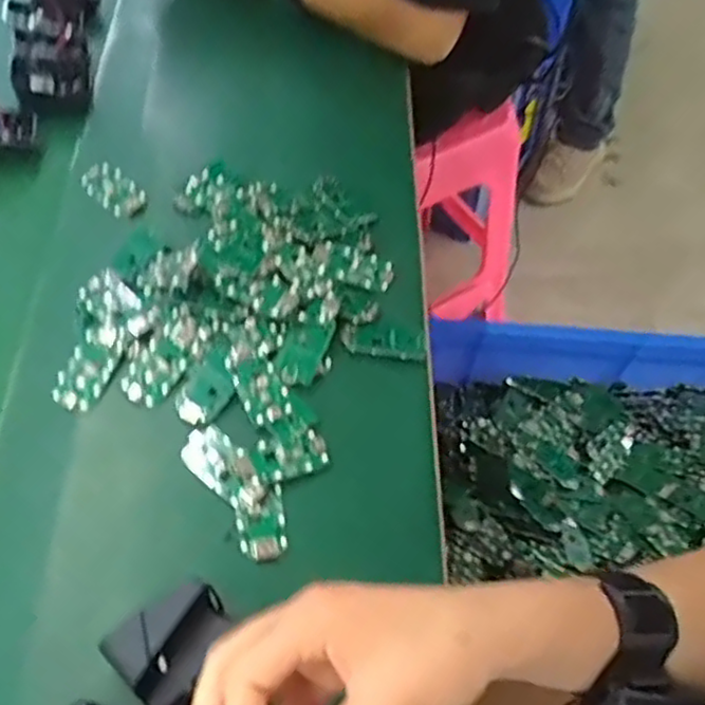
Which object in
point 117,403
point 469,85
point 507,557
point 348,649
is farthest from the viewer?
point 469,85

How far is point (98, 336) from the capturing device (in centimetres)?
52.8

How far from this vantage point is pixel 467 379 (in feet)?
3.138

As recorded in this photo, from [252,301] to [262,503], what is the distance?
162 millimetres

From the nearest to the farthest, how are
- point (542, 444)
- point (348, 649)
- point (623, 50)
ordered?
point (348, 649)
point (542, 444)
point (623, 50)

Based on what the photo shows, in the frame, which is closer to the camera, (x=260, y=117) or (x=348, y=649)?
(x=348, y=649)

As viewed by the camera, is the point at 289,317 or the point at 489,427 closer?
the point at 289,317

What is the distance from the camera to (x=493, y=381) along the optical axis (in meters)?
0.948

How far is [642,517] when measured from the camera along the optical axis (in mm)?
822

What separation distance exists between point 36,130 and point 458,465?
55.8cm

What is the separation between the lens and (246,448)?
0.491 metres

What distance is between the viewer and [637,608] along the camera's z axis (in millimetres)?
340

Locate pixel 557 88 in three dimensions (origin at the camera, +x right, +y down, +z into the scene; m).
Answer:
(0.414, -0.528, 1.587)

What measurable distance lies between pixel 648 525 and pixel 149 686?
0.619m

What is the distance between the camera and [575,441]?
902mm

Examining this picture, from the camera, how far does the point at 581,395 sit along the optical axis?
932mm

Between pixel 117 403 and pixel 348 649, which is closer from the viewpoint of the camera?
pixel 348 649

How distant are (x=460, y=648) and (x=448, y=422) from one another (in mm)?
604

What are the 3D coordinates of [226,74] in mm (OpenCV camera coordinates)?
(-134, -288, 813)

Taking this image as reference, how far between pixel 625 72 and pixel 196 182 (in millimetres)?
1331

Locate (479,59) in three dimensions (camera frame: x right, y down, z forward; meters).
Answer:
(0.174, -0.400, 1.086)

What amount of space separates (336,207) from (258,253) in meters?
0.092

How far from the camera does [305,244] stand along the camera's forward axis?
587mm
